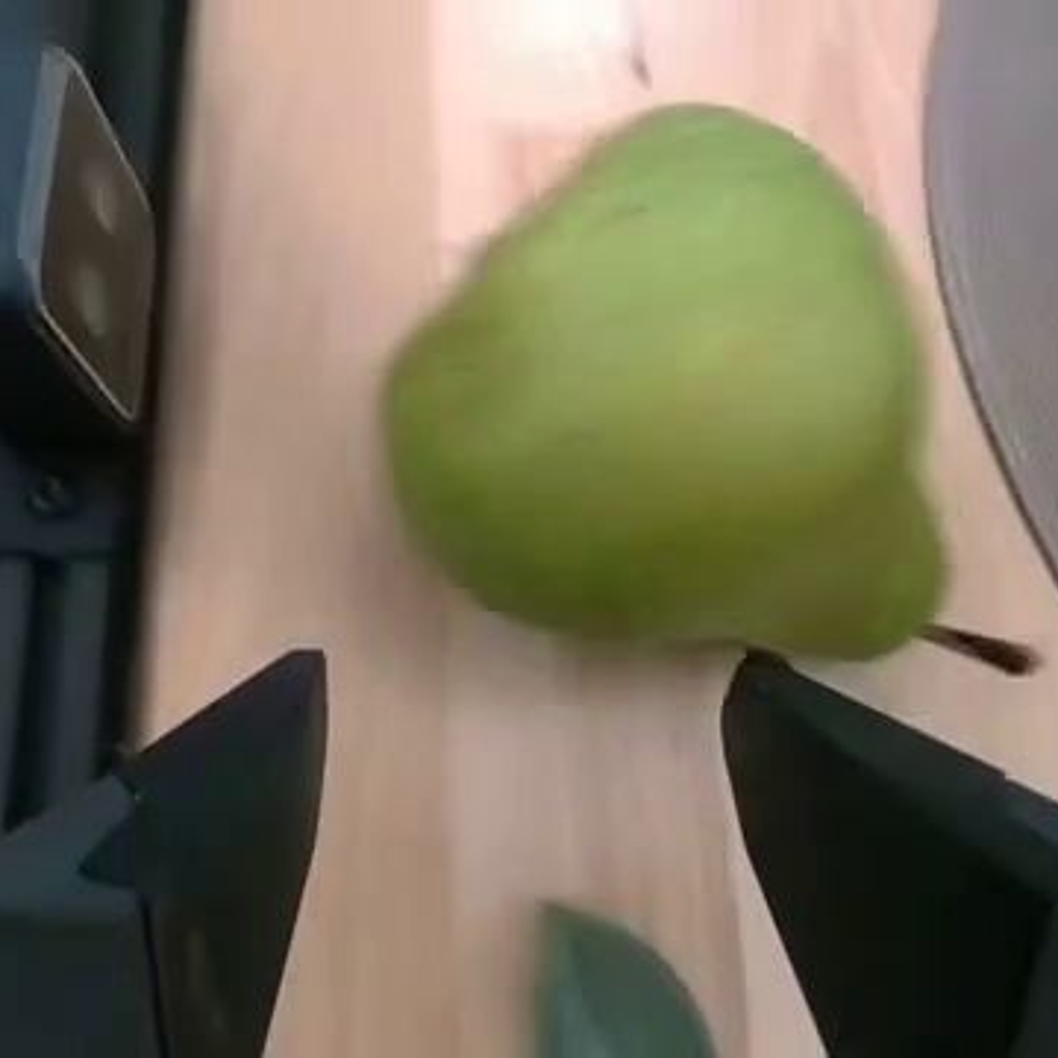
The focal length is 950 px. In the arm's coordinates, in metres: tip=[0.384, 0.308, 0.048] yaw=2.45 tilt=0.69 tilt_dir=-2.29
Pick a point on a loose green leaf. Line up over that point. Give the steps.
Loose green leaf: pixel (618, 985)
Where the gripper would land: (503, 737)
Offset right in the picture ≈ 0.016 m
Offset up in the picture ≈ -0.037 m
Picture right, in the arm's axes = (cos(yaw), sin(yaw)) = (cos(2.45), sin(2.45)) = (-0.770, 0.638)
Picture up, in the arm's axes = (-sin(yaw), cos(yaw)) = (-0.638, -0.770)
Move = offset right · picture right + offset up · picture up = 0.016 · (-0.770, 0.638) + (-0.037) · (-0.638, -0.770) = (0.011, 0.039) m
Goal = tip + move = (0.384, 0.308) + (0.011, 0.039) = (0.395, 0.347) m
Distance to move = √(0.011² + 0.039²) = 0.041 m
Lined up already (within 0.02 m)? 0.041 ≥ 0.02, so no
